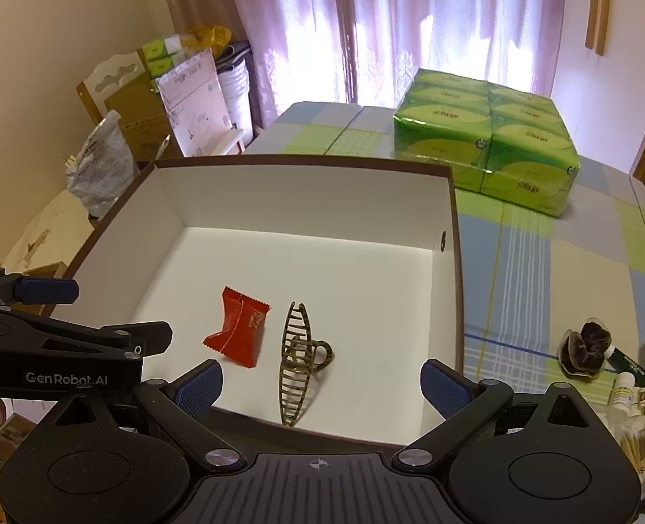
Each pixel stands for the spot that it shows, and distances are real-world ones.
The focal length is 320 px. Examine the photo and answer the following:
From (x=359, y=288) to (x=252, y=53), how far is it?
5.005ft

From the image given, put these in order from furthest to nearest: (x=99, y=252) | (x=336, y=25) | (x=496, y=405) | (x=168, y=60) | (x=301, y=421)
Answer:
(x=336, y=25) > (x=168, y=60) > (x=99, y=252) > (x=301, y=421) > (x=496, y=405)

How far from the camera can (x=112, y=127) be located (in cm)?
84.9

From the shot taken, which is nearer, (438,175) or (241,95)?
(438,175)

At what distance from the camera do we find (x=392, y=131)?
0.557 m

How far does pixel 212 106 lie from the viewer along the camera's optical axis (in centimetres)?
120.0

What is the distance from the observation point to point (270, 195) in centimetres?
36.3

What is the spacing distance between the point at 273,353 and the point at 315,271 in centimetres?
10.6

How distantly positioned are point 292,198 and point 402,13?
1.244 meters

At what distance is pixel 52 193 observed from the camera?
3.894 feet

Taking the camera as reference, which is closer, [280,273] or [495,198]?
[280,273]

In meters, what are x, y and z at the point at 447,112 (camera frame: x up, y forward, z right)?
(0.210, 0.402, 0.173)

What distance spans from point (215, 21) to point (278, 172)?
1.613 meters

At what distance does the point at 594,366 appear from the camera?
0.228 metres

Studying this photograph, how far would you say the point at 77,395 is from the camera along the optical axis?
6.7 cm

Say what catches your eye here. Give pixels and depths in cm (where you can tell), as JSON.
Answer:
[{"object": "dark brown hair scrunchie", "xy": [584, 345], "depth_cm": 23.8}, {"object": "wrapper", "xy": [238, 326], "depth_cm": 29.8}, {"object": "checked tablecloth", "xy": [540, 261], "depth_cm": 34.7}, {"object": "small white bottle", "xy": [622, 388]}]

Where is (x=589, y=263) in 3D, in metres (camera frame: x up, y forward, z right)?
(0.005, 0.334, 0.356)

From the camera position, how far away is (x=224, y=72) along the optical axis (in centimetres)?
121.1
